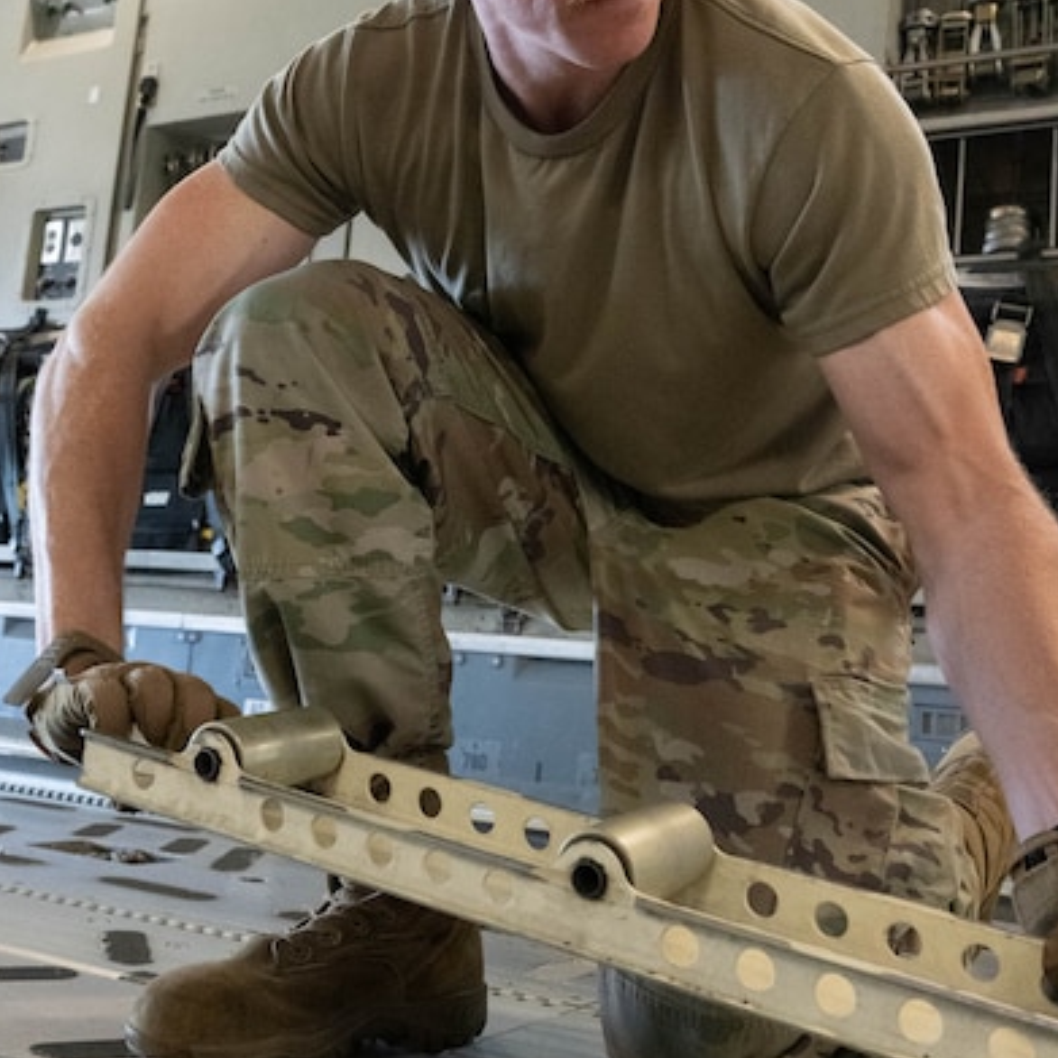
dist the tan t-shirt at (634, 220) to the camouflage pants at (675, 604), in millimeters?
324
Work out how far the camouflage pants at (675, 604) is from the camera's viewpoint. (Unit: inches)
68.8
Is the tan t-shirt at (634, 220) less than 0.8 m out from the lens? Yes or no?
no
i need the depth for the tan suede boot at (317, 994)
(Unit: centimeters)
160.0
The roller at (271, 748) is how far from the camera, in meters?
1.344
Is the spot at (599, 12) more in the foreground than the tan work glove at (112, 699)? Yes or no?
no
